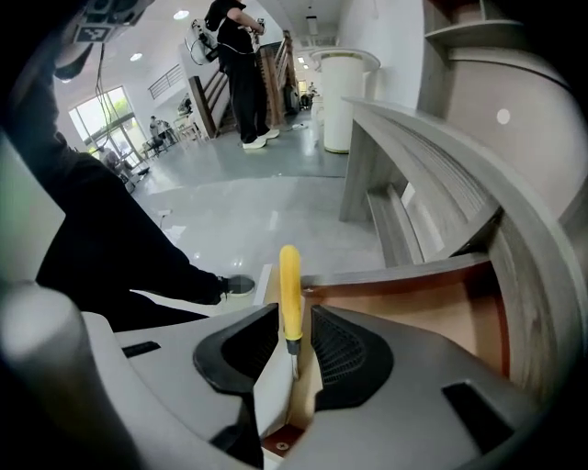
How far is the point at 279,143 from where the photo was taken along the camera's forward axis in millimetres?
1248

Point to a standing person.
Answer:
(241,65)

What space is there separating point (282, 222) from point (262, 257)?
27.9cm

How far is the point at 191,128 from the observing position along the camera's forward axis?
6.682ft

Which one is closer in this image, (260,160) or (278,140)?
(260,160)

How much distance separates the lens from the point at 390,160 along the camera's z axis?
0.551m

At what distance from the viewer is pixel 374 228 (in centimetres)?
86.8

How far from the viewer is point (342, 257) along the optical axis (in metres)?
0.790

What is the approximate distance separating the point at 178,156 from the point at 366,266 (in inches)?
121.17

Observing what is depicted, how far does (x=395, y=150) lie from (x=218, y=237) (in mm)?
1069

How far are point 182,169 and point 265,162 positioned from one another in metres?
1.253

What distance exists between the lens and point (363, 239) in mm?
837

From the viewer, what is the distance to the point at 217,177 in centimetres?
101.4

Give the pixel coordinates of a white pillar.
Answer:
(344, 93)

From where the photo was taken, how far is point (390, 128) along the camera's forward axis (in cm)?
18.2

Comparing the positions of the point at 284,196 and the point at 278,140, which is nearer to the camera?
the point at 284,196

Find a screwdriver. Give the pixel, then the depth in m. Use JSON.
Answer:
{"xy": [290, 285], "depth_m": 0.098}

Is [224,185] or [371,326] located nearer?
[371,326]

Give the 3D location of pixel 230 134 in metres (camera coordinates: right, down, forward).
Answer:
(-1.085, -1.701, 1.905)

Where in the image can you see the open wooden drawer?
(412, 304)

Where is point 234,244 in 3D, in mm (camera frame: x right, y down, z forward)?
(-409, 63, 901)
